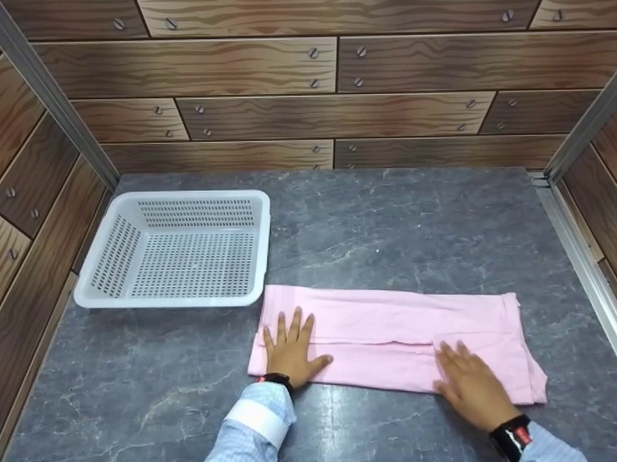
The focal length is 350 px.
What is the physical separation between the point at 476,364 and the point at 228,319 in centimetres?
47.4

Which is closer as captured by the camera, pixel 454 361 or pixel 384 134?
pixel 454 361

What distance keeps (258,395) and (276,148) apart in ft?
1.89

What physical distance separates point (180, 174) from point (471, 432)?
0.88m

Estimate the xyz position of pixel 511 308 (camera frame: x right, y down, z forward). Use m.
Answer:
(0.405, 0.154, 0.691)

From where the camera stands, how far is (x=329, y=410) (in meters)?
0.62

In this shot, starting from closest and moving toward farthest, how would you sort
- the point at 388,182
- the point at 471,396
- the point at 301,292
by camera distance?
the point at 471,396 → the point at 301,292 → the point at 388,182

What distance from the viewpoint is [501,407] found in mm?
523

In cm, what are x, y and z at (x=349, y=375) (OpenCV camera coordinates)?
(7.5, 26.7, 64.8)

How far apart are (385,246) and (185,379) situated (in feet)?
1.62

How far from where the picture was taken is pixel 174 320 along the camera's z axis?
0.72m

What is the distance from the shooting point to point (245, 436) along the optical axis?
1.571 feet

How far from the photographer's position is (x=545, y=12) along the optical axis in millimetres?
612

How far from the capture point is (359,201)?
87.1cm

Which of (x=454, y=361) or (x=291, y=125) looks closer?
(x=454, y=361)

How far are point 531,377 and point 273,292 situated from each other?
505 millimetres

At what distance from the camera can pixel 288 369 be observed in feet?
1.97

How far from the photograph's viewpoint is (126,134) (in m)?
0.85

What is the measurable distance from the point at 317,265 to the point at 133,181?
55.3cm

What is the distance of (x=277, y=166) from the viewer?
0.94 meters

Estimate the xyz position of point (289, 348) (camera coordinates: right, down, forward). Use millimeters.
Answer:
(-35, 216, 651)

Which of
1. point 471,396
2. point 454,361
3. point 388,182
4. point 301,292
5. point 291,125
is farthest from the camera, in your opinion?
point 388,182

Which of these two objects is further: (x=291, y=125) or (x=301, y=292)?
(x=291, y=125)
